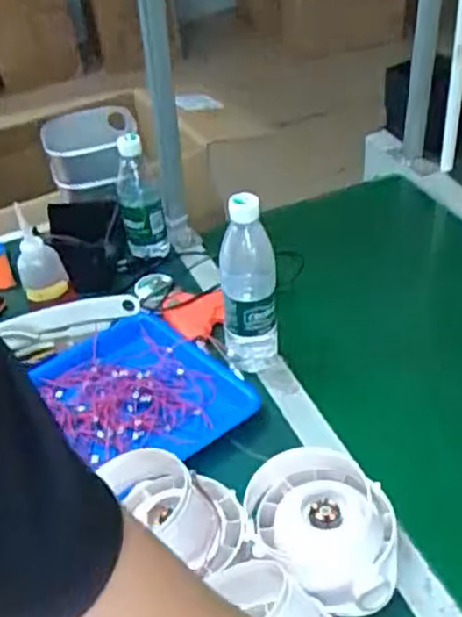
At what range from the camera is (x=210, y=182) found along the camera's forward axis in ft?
5.08

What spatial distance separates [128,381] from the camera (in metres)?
0.86

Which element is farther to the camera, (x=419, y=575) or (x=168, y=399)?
(x=168, y=399)

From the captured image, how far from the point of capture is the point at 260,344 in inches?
34.10

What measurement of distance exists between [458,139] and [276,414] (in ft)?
2.32

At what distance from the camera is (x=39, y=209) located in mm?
1190

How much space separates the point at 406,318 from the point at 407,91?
436mm

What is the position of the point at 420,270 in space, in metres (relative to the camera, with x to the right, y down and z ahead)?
(0.301, -0.058, 1.115)

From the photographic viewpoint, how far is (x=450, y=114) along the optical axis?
1.24m

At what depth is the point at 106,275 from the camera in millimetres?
1072

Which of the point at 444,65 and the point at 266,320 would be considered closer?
the point at 266,320

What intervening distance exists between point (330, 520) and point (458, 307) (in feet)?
1.76

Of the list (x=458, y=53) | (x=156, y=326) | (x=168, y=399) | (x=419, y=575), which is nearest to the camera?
(x=419, y=575)

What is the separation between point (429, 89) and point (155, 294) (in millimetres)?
695

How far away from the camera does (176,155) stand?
128.1cm

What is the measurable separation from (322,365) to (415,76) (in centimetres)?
55.0

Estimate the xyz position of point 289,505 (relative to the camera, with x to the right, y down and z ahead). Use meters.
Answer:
(0.057, 0.191, 0.664)

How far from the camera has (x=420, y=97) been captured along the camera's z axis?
130.3cm

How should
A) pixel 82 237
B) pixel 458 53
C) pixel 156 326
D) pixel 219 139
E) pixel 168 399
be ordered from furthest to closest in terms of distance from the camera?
pixel 219 139 > pixel 458 53 > pixel 82 237 > pixel 156 326 > pixel 168 399

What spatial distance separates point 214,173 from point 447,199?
20.50 inches

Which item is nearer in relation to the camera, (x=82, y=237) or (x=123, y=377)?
(x=123, y=377)

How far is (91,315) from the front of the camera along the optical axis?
0.96 metres

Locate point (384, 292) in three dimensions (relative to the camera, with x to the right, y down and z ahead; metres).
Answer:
(0.252, -0.025, 1.152)
